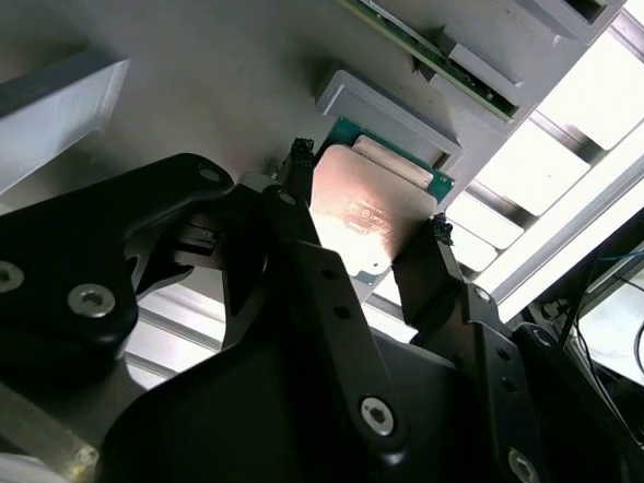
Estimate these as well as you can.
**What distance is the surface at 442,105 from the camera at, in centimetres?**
16.6

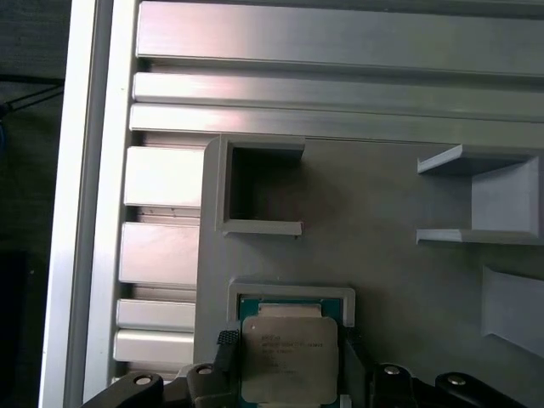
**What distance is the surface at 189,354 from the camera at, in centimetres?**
17.1

